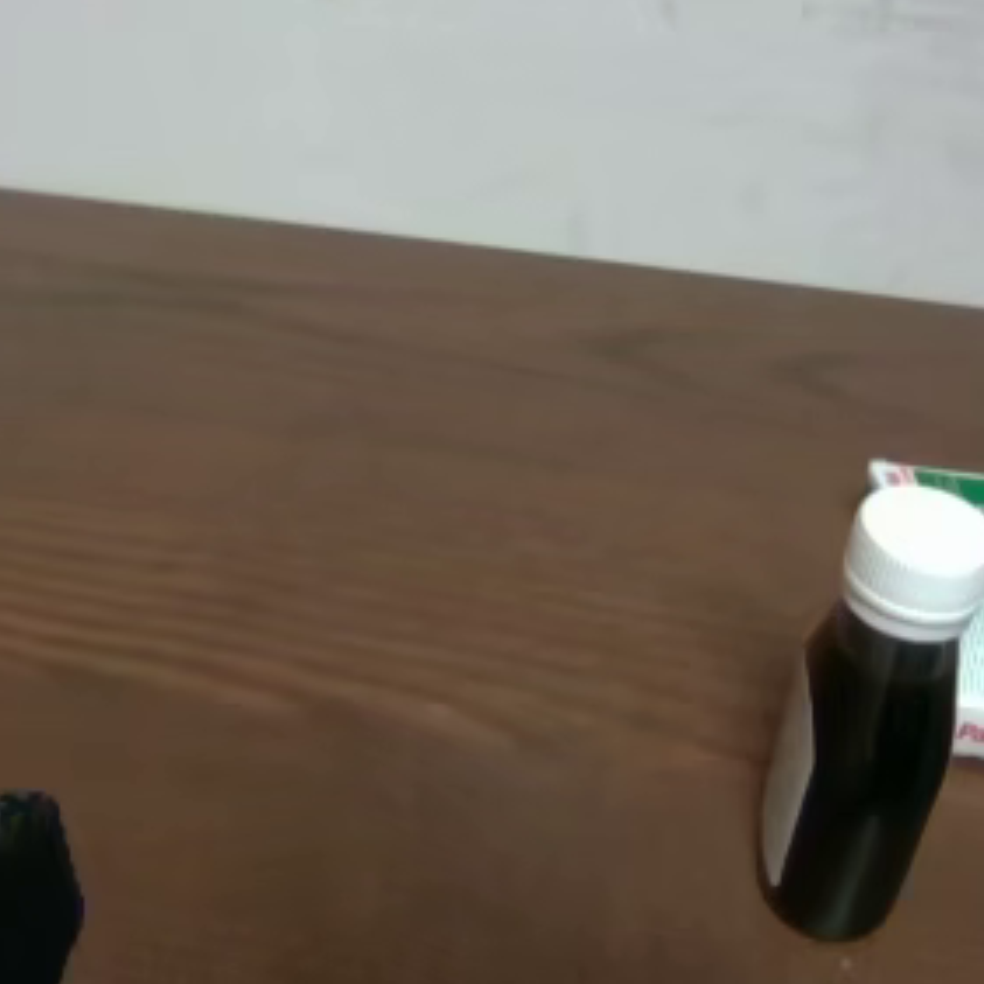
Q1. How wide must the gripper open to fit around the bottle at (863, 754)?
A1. Probably around 1.4 in.

